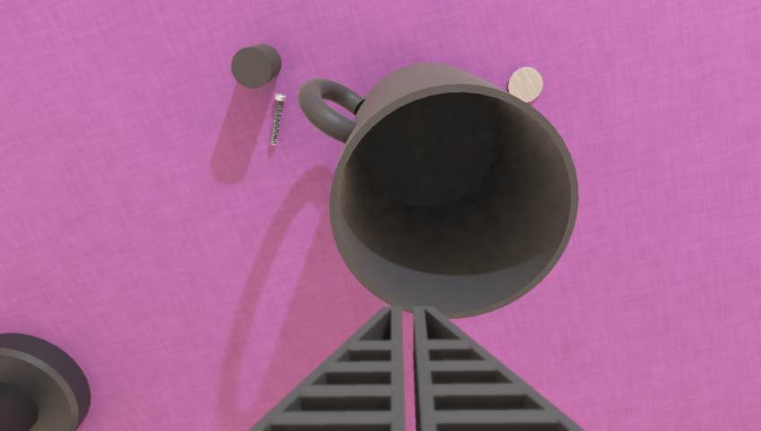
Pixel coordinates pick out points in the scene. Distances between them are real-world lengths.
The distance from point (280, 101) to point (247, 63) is 3.7 centimeters.
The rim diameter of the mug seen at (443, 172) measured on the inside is 8.9 centimeters.
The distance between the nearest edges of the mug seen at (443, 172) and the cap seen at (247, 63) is 2.5 centimeters.
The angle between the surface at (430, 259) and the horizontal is 88 degrees.
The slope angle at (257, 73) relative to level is 0 degrees.
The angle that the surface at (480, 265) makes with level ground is 89 degrees.
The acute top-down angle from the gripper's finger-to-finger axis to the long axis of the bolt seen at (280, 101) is 76 degrees.
